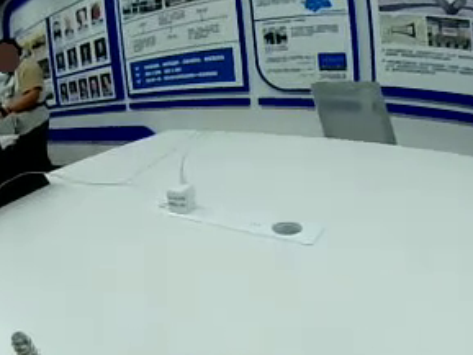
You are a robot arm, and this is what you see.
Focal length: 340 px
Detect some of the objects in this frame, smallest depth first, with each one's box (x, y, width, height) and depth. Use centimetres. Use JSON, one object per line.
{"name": "white power adapter", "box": [167, 183, 29, 31], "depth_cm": 51.8}
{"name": "gray office chair", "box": [313, 82, 83, 62], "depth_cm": 128.4}

